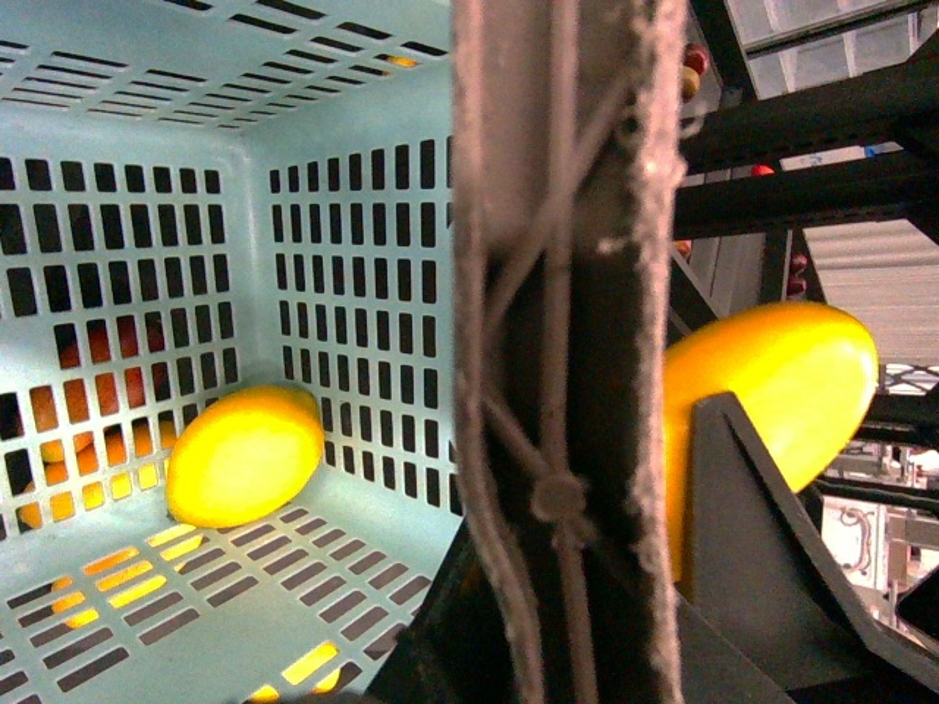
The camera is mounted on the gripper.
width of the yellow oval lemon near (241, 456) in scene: 8 cm
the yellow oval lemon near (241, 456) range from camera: 30 cm
